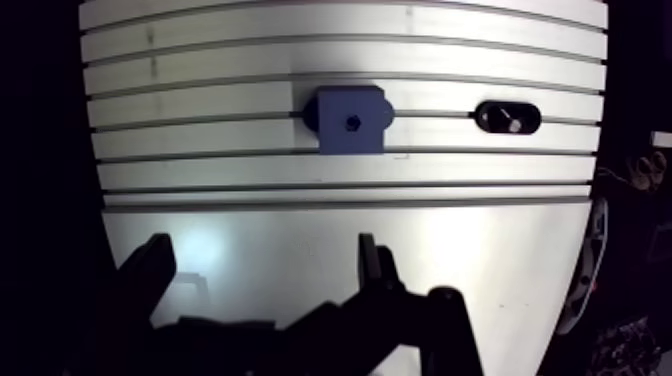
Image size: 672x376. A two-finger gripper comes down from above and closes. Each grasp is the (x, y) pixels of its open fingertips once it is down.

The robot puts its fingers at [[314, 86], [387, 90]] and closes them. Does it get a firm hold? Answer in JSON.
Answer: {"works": true}

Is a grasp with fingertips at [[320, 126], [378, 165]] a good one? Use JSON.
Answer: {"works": false, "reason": "finger_hits_object"}

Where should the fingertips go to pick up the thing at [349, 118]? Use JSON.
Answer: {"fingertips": [[312, 118], [387, 118]]}

